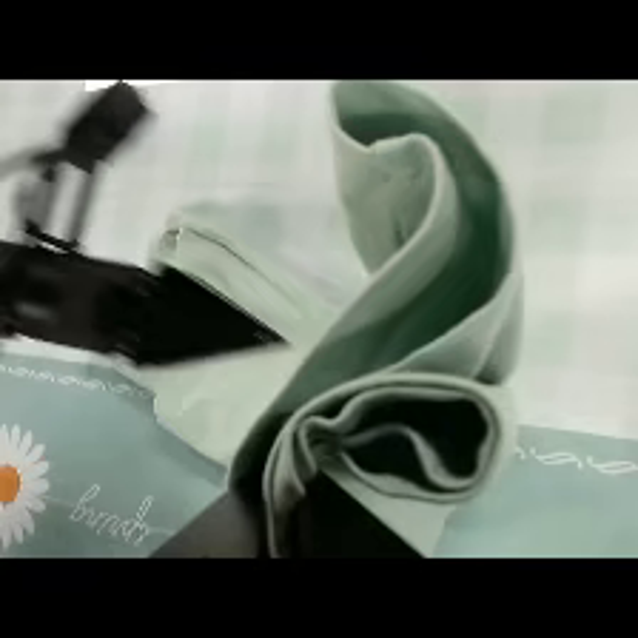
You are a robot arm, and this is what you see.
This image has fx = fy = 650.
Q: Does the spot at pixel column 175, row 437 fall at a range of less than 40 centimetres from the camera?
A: Nope.
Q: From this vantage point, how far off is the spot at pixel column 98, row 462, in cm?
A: About 59.1 centimetres.
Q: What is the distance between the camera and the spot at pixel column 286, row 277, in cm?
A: About 52.2 centimetres.
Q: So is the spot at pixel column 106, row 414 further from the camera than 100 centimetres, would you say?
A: Nope.
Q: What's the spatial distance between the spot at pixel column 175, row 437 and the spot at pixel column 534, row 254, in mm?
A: About 315 millimetres.
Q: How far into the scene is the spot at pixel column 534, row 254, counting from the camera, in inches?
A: About 17.5 inches.
